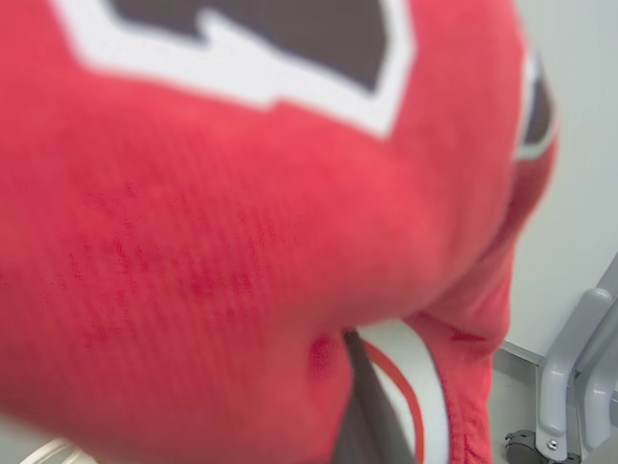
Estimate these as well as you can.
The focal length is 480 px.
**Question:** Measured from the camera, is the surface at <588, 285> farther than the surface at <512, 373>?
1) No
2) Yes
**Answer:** 1)

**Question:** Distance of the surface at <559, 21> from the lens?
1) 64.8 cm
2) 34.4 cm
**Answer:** 1)

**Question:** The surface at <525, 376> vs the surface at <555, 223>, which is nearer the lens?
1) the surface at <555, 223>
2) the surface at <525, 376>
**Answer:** 1)

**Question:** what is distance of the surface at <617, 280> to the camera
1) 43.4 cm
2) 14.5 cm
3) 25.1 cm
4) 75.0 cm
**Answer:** 4)

